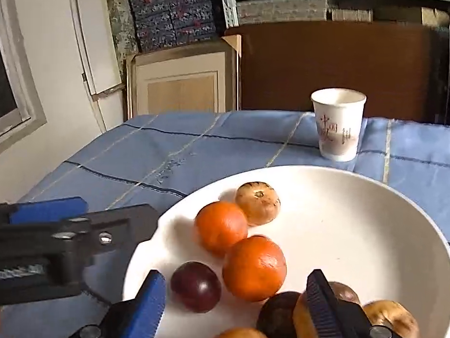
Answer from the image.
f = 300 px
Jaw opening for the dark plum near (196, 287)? 3.9 centimetres
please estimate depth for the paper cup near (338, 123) 35.2 centimetres
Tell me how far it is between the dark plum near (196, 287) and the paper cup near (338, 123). 26.8 centimetres
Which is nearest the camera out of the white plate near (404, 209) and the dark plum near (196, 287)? the dark plum
